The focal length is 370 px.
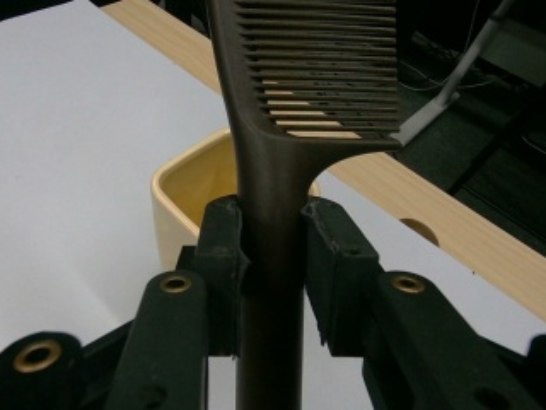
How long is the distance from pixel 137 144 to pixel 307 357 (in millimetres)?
255

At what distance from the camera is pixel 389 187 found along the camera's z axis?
42.1 cm

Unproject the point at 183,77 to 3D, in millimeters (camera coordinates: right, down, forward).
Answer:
(-109, -154, 440)

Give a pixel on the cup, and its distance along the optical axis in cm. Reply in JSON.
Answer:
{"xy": [198, 181], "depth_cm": 25.3}

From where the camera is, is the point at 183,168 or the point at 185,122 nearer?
the point at 183,168

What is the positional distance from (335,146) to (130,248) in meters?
0.255

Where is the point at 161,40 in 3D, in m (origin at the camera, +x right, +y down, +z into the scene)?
(-0.158, -0.233, 0.509)

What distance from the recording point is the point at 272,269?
0.275 ft

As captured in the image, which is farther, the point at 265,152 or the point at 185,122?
the point at 185,122

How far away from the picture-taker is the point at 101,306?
26.6cm

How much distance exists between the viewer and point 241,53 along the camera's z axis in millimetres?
83

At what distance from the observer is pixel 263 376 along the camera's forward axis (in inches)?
3.33

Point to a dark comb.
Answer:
(280,128)

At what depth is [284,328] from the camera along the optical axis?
86 mm

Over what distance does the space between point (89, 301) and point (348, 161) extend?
0.300 meters

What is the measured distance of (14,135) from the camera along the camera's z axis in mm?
344

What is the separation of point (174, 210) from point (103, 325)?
0.410 ft

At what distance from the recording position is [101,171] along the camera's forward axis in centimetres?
33.8

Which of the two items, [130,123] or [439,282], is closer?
[439,282]
